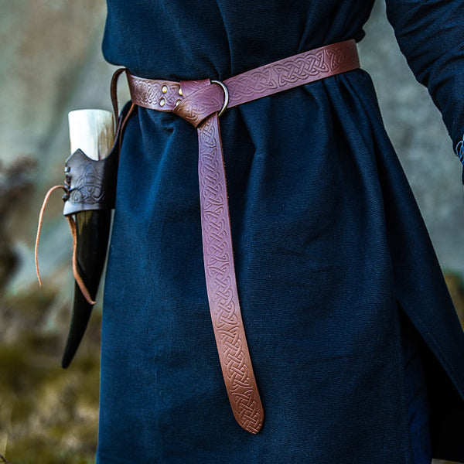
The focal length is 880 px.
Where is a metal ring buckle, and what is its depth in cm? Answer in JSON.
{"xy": [225, 95], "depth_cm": 122.2}
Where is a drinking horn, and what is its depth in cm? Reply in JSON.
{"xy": [89, 209], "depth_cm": 136.5}
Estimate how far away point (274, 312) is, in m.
1.148
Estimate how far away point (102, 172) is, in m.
1.359
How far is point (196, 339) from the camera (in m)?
1.180
